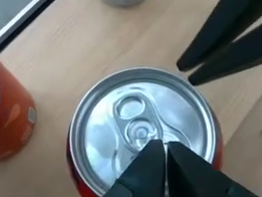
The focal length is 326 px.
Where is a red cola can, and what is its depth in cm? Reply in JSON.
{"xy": [142, 130], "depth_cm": 12.1}
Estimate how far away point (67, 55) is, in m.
0.274
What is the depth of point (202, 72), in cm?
12.4
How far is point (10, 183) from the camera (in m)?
0.237
